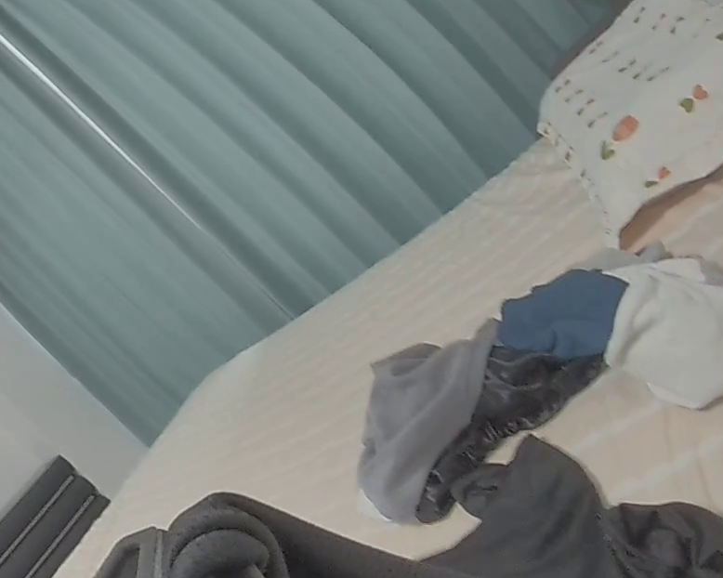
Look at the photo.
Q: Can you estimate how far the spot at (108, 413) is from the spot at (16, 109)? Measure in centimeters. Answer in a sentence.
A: The spot at (16, 109) and the spot at (108, 413) sit about 203.8 centimeters from each other.
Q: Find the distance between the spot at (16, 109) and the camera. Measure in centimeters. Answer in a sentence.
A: In camera coordinates, the spot at (16, 109) has a depth of 178.1 centimeters.
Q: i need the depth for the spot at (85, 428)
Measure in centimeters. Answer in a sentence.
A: The depth of the spot at (85, 428) is 265.1 centimeters.
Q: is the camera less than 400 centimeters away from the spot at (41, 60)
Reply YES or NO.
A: YES
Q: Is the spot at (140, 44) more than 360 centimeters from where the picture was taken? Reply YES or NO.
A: NO
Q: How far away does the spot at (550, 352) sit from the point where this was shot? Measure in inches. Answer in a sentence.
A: Relative to the camera, the spot at (550, 352) sits at a depth of 22.7 inches.
